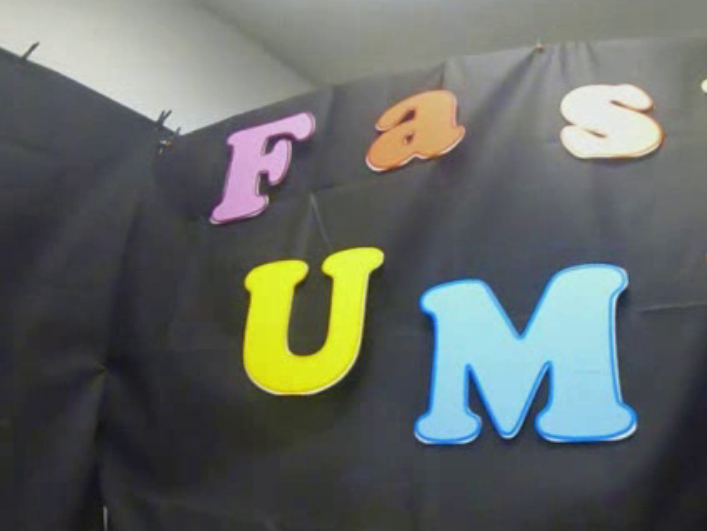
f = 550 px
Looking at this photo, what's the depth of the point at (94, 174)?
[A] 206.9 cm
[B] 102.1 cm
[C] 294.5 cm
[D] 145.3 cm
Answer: [D]
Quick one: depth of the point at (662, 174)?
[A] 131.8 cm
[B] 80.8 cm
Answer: [B]
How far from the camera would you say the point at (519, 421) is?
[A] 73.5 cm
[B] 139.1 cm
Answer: [A]
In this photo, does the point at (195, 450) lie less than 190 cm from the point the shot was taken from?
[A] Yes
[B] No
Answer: [A]
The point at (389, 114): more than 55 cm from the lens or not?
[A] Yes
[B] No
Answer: [A]
